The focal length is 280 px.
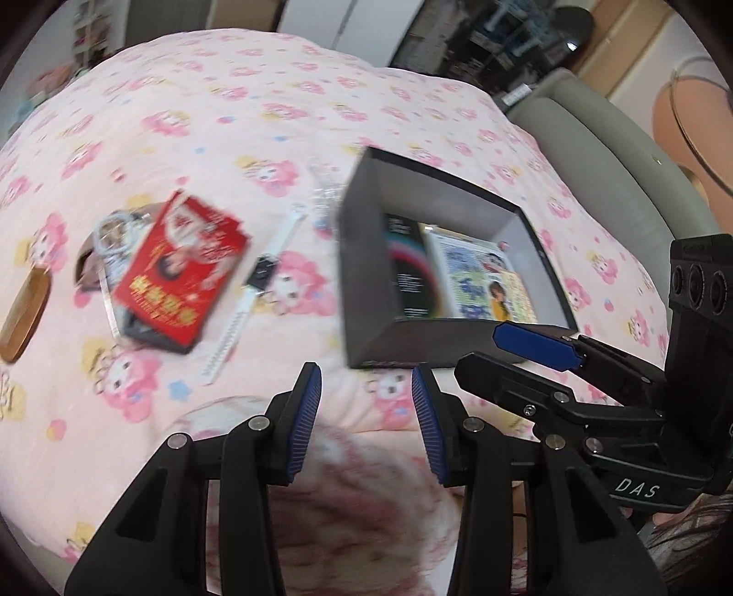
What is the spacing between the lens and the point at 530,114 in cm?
99.6

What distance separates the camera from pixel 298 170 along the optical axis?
0.389 metres

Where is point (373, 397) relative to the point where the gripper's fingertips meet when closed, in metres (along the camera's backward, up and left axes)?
(-0.131, -0.060, -0.009)

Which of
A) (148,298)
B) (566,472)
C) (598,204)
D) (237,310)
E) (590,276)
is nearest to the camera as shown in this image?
(566,472)

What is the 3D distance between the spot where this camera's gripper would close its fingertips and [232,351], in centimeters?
16.2

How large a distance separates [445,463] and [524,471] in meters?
0.025

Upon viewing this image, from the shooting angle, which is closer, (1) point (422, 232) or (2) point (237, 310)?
(2) point (237, 310)

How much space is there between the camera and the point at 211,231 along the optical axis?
0.847 ft

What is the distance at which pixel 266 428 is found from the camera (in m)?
0.074

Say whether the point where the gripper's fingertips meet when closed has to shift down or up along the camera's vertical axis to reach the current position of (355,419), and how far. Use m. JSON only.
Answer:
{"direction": "down", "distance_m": 0.078}

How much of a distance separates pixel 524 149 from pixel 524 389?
1.000 metres

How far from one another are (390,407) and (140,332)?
251mm

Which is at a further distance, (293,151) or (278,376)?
(293,151)

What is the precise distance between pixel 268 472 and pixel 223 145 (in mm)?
453

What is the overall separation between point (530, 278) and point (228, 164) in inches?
19.37

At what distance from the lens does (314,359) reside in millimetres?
263

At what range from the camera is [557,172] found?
2.891 feet

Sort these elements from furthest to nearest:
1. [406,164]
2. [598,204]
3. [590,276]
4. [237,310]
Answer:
1. [598,204]
2. [590,276]
3. [406,164]
4. [237,310]

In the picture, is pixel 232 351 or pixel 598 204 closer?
pixel 232 351

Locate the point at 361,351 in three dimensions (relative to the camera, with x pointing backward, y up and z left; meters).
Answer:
(-0.246, -0.046, 0.003)

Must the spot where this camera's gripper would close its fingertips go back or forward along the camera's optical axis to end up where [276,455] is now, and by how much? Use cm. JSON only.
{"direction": "back", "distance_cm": 6.3}

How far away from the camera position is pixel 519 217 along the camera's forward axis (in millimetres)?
415

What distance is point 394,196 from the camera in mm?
375

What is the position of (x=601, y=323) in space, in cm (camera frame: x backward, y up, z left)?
(-43.9, -5.2, -50.3)

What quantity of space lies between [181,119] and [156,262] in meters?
0.314

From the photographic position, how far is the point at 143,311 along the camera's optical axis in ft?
0.632

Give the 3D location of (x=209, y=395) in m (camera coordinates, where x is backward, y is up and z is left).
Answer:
(-0.206, -0.083, 0.134)
